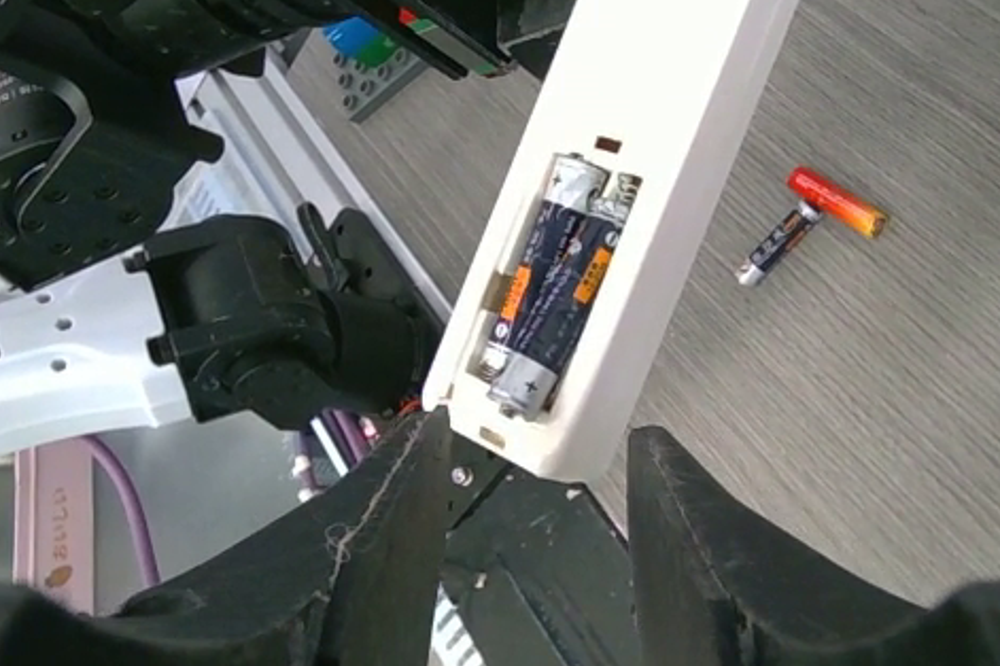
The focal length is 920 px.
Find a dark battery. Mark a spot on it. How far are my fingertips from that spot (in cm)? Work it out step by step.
Where the fingertips would meet: pixel (533, 440), depth: about 14.9 cm
Dark battery: pixel (769, 253), depth: about 37.8 cm
Ahead = object depth - fingertip depth = 37.8 - 14.9 = 22.9 cm
Right of the fingertips: about 9.2 cm
Down from the fingertips: about -5.1 cm
Distance = sqrt(ahead^2 + right^2 + down^2) = sqrt(22.9^2 + 9.2^2 + (-5.1)^2) = 25.2 cm
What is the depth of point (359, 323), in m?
0.46
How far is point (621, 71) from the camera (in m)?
0.17
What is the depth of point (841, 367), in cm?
36.2
